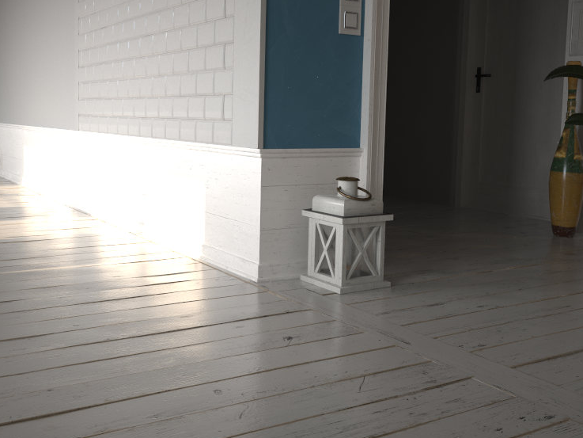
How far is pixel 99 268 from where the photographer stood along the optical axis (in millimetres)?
3298

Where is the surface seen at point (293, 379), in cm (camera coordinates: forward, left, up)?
(201, 0, -45)

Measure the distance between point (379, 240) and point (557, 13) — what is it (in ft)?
10.2

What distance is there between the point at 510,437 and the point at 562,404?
0.95ft

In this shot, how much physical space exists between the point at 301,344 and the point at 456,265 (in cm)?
156

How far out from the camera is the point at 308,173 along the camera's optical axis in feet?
10.6

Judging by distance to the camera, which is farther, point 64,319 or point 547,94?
point 547,94

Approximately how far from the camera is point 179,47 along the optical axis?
12.0 feet

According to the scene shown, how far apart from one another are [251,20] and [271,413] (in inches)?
73.1

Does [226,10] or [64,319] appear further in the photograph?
[226,10]

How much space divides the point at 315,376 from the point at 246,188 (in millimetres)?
1329

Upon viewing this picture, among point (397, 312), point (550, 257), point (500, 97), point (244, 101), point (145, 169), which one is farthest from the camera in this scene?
point (500, 97)

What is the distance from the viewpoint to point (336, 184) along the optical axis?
131 inches

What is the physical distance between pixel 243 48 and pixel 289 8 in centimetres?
27

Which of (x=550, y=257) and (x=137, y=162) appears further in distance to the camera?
(x=137, y=162)

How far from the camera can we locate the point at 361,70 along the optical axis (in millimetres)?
3329

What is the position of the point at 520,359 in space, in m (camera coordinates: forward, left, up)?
(2.26, -0.71, -0.44)

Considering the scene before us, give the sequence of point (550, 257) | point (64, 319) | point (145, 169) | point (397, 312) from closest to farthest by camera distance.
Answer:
point (64, 319) < point (397, 312) < point (550, 257) < point (145, 169)

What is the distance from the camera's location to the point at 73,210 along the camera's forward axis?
5.19 m

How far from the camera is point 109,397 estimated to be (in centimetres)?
184

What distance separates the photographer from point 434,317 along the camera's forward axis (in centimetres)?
269

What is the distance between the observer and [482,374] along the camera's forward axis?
212 cm

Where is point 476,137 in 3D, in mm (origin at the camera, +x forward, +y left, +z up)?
(5916, -1542, 684)
